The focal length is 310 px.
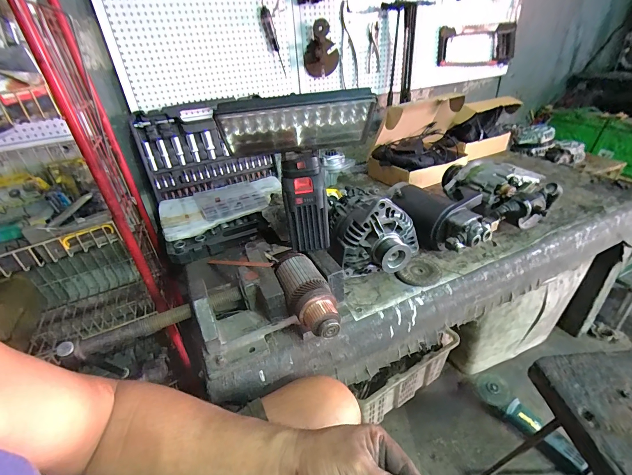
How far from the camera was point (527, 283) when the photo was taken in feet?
2.432

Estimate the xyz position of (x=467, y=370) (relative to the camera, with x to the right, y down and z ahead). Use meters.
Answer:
(0.500, 0.437, 1.035)

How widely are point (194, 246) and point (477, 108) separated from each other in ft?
3.403

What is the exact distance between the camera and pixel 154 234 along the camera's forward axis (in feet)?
3.251

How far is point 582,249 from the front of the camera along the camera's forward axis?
0.792 meters

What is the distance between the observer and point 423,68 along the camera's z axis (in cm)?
117.4

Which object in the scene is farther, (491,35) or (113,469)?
(491,35)

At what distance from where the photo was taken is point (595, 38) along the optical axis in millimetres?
1531

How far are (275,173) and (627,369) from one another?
3.123 ft

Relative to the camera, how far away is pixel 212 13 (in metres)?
0.773

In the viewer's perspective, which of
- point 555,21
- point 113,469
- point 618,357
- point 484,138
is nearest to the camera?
point 113,469

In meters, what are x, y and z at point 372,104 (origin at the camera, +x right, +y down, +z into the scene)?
(0.078, -0.181, 0.429)

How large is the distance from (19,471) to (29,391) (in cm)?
5.8

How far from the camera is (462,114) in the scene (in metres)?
1.109

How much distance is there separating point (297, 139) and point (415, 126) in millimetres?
756

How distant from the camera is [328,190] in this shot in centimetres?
96.6

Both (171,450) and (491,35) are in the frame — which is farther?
(491,35)

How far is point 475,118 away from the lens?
1.132 m

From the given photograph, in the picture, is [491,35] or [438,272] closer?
[438,272]

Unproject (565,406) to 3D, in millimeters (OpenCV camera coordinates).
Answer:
(396, 269, 497)

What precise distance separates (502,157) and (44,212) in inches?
57.12

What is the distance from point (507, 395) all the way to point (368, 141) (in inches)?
38.27

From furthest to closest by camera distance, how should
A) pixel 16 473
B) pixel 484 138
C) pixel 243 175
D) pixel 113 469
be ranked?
pixel 484 138, pixel 243 175, pixel 113 469, pixel 16 473
